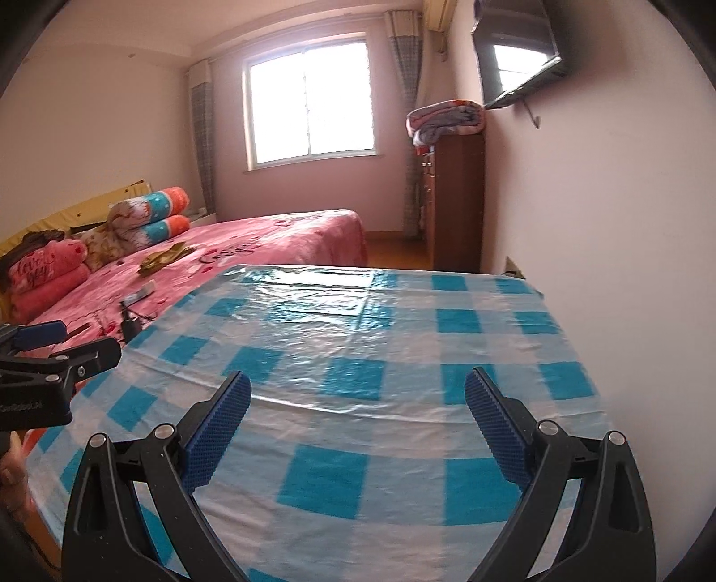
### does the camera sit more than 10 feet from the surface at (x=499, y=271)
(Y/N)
N

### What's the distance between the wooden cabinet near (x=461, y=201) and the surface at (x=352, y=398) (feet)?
4.9 feet

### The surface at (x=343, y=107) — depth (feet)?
7.5 feet

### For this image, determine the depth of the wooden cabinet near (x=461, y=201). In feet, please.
4.8 feet

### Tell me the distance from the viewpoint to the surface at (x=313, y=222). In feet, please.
4.5 feet

